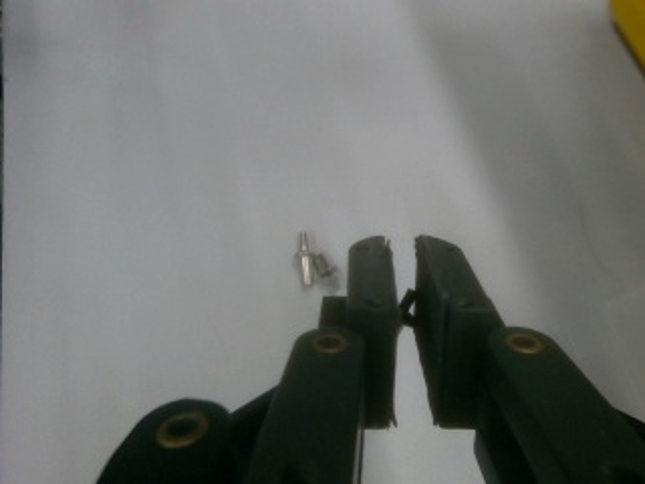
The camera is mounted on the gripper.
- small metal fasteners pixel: (311, 265)
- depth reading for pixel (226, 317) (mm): 173
